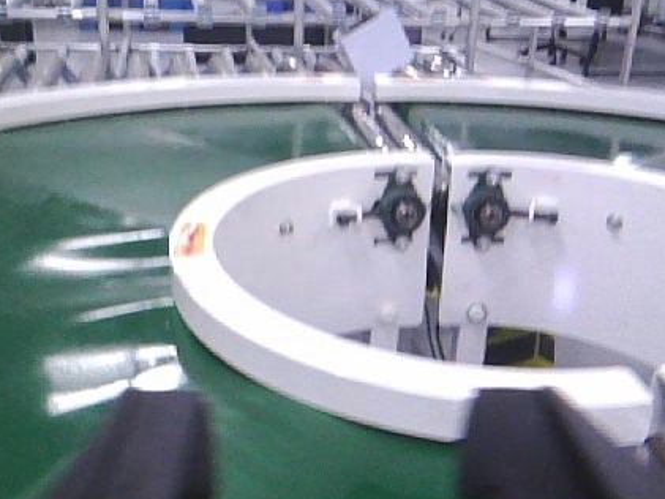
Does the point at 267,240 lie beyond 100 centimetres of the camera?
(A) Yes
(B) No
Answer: (B)
